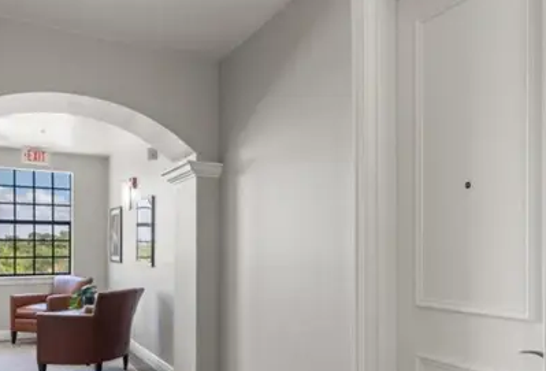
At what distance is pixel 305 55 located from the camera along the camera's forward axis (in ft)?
10.7

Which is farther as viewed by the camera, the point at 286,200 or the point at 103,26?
the point at 103,26

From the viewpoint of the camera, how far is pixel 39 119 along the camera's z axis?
681 cm

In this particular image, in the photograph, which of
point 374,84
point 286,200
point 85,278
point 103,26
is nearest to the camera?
point 374,84

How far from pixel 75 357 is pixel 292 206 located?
3359mm

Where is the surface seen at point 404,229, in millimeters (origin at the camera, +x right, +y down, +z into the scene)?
(582, 195, 2501)

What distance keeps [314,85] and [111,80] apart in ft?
5.53

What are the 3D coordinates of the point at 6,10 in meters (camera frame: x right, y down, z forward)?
(-1.56, -1.02, 3.87)

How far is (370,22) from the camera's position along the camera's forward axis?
2.64 metres

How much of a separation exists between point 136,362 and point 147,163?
7.53 ft

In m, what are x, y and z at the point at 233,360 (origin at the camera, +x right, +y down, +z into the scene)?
(-0.27, 1.23, 4.00)

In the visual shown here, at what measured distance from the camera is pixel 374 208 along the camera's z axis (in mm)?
2527

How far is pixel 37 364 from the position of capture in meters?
5.93

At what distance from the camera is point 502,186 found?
1.99 meters

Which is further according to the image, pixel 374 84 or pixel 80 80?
pixel 80 80

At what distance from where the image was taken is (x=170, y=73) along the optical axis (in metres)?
4.40

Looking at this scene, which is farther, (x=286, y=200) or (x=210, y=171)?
(x=210, y=171)

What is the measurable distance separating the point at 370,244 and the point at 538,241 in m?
0.83

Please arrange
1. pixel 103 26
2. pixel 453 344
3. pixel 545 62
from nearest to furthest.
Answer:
pixel 545 62, pixel 453 344, pixel 103 26

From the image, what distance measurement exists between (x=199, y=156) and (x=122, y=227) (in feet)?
13.3

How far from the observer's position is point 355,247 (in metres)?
2.58

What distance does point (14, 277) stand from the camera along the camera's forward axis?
8447mm

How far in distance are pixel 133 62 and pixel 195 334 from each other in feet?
6.40
